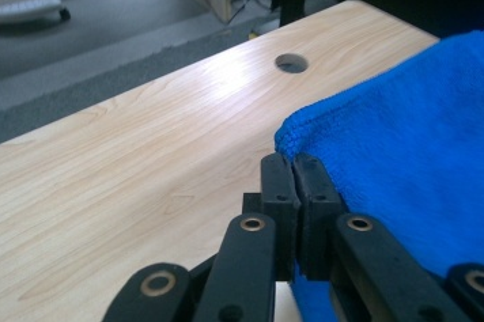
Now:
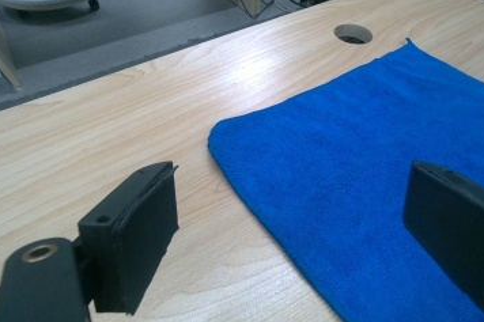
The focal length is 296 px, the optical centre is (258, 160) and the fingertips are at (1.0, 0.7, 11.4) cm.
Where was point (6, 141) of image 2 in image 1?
out of view
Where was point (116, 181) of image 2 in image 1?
[83, 210]
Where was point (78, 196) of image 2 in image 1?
[52, 224]
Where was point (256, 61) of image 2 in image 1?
[204, 95]
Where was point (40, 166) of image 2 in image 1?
[18, 200]
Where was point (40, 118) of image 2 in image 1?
[16, 157]
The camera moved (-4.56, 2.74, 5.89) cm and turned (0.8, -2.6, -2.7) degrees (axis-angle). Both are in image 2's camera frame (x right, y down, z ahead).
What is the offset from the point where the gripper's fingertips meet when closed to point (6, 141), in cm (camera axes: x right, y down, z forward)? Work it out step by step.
In image 1: out of view, so can't triangulate
Depth by eye ≈ 24.8 cm
Right of the camera ≈ -21.4 cm
Down from the camera ≈ -1.6 cm
Offset = (right, down, depth) − fingertips = (-21.4, -1.6, 24.8) − (1.0, 0.7, 11.4) = (-22.4, -2.3, 13.4) cm
Between the fingers? no
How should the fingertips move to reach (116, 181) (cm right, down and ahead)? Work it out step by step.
In image 1: (83, 210)
Lens distortion: small
Without the rotation = (83, 210) rotated by (-0.8, 2.6, 2.7) degrees = (98, 205)
Disparity in y = 205 − 181 = 24 px
Pixels from centre = 205 − 160 = 45 px
Depth = (focal length × move down − pixels from centre × move ahead) / disparity = (296 × 2.74 − 45 × 5.89) / 24 = (811.04 − 265.05) / 24 = 545.99 / 24 = 22.7 cm
Right of the camera ≈ -11.1 cm
Down from the camera ≈ 1.6 cm
Offset = (right, down, depth) − fingertips = (-11.1, 1.6, 22.7) − (1.0, 0.7, 11.4) = (-12.1, 0.9, 11.3) cm
Between the fingers? no
